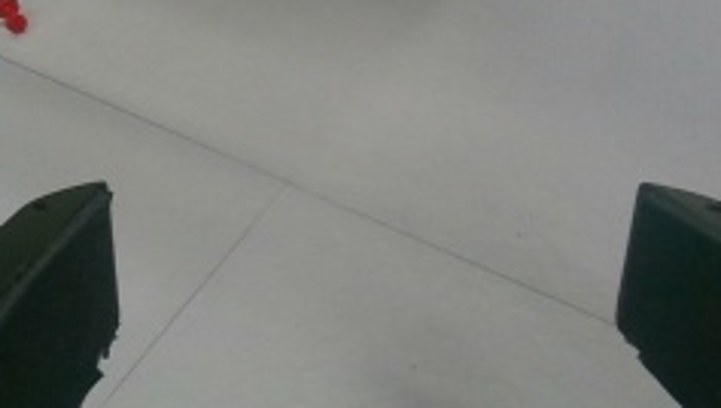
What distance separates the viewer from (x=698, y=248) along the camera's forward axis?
0.275 ft

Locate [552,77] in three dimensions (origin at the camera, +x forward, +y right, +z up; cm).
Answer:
(20.5, 5.7, 3.8)

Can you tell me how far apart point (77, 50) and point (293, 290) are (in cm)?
12.8

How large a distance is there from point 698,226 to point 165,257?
0.127 metres

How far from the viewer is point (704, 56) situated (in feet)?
0.681

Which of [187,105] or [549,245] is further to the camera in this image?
[187,105]

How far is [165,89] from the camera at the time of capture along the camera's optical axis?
210 millimetres

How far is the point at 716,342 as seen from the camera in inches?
3.24

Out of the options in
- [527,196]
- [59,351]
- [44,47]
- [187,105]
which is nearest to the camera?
[59,351]

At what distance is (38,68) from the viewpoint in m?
0.220

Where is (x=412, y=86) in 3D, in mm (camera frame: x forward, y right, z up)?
(205, 15, 36)

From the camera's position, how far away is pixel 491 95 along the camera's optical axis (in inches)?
7.92

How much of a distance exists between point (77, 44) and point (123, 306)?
0.113m

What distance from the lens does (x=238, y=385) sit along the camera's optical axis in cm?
14.8

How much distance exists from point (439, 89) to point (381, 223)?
5.3 centimetres

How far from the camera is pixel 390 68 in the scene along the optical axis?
0.692ft

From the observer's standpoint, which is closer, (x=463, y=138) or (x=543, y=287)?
(x=543, y=287)

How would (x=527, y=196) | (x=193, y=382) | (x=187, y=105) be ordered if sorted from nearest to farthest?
1. (x=193, y=382)
2. (x=527, y=196)
3. (x=187, y=105)

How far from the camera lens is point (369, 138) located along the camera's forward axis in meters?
0.193

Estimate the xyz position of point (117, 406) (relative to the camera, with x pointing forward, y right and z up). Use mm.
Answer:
(146, -55, -46)

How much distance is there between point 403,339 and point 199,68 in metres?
0.116

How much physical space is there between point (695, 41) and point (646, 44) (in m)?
0.014

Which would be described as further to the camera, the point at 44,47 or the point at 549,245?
the point at 44,47
